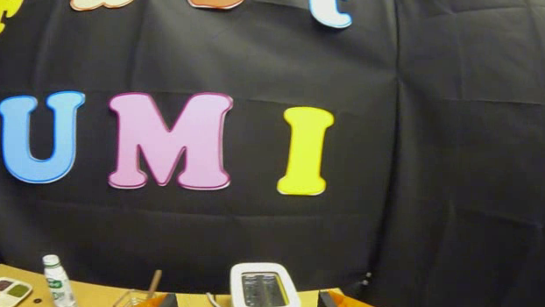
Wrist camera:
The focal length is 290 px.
i need the depth for pixel (206, 106)
Measure in m.
0.826 meters
Need to know the nearer one: pixel (179, 182) or pixel (406, 189).
pixel (179, 182)
which of pixel (59, 280) and pixel (476, 167) does the camera see from farther away
pixel (476, 167)
